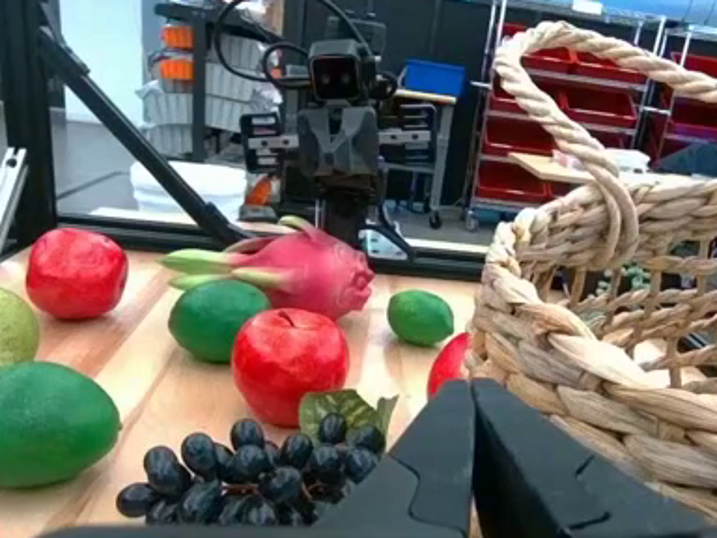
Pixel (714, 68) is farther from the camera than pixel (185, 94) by 1.5 m.
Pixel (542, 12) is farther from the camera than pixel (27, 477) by 3.8 m.
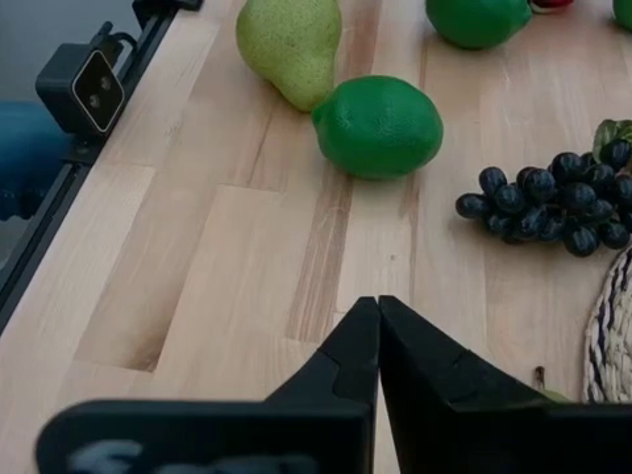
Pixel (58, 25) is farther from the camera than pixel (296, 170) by 1.3 m.
